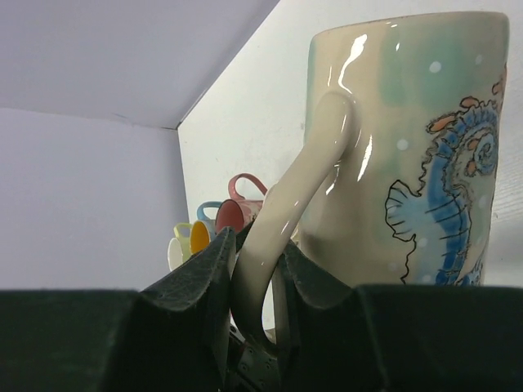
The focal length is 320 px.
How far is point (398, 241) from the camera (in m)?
0.119
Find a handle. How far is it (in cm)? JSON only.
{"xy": [271, 232], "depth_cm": 10.7}
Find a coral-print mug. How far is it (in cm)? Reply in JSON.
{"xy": [387, 187], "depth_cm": 11.6}
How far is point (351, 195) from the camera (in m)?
0.122
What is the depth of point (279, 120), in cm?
58.1
